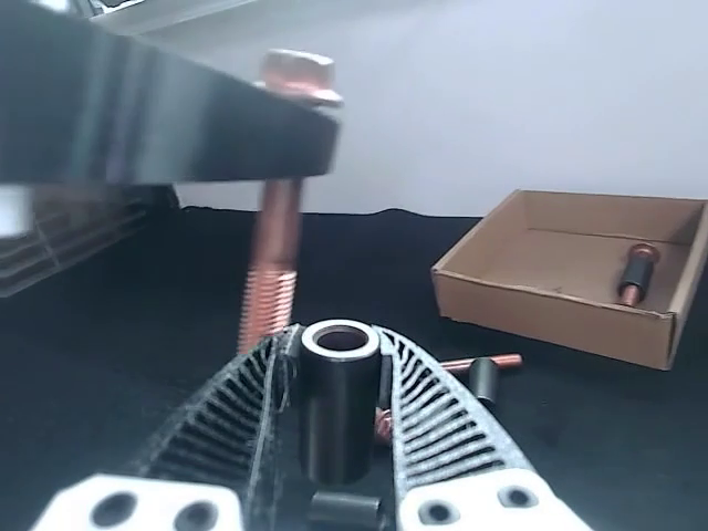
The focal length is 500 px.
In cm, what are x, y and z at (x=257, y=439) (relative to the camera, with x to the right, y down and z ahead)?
(-1.8, 3.5, 9.6)

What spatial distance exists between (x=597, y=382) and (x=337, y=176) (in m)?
0.38

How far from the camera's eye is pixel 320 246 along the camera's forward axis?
58.4 cm

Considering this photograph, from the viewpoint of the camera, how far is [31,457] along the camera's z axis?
0.36 metres

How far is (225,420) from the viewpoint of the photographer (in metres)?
0.10

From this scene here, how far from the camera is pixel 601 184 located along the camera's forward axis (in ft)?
1.48

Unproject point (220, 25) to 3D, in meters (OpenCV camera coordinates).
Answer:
(-0.153, -0.270, 0.588)

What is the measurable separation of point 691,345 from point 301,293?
0.32 meters

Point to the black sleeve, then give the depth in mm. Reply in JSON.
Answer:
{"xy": [337, 410], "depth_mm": 122}

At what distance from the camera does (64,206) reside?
27.43 inches

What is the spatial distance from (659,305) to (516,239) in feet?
0.48

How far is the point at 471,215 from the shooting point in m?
0.54

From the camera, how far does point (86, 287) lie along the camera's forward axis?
2.128 feet

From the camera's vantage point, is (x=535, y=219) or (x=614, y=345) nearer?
(x=614, y=345)

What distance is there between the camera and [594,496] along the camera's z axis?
0.25 meters

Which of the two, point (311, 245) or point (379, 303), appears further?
point (311, 245)

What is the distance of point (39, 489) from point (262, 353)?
0.31m

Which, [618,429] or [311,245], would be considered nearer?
[618,429]
